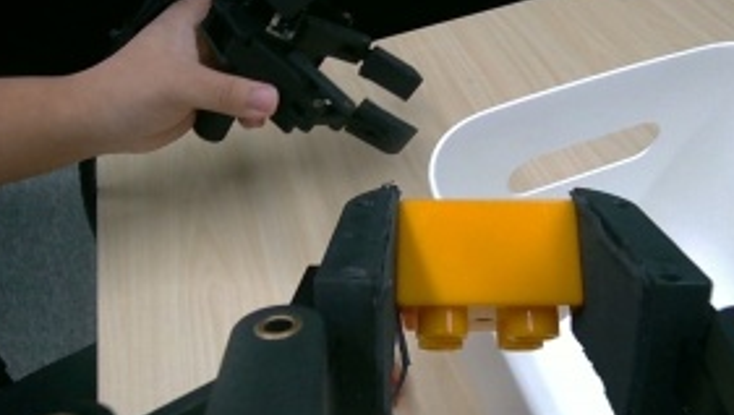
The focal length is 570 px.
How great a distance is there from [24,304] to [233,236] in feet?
3.136

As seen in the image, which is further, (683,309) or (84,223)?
(84,223)

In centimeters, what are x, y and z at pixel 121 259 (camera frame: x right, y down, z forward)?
(-16.1, 3.4, 39.7)

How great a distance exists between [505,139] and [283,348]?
190mm

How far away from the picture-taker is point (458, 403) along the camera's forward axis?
0.302 metres

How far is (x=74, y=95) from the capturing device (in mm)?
337

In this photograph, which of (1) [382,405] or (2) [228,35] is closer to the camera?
(1) [382,405]

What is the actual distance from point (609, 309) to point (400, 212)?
0.124ft

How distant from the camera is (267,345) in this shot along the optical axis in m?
0.067

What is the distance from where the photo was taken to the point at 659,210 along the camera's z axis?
0.309 m

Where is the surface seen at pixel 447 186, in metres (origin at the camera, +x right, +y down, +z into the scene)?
(0.033, -0.008, 0.227)

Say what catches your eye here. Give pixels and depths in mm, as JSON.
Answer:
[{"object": "orange block", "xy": [484, 249], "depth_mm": 95}]

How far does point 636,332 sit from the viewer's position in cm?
7.1

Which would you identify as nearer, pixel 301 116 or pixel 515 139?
pixel 515 139

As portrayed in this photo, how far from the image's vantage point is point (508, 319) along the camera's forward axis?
3.71 inches

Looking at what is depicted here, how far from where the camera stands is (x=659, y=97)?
0.811 ft

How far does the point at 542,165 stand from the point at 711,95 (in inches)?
6.03

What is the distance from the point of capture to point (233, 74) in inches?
12.98
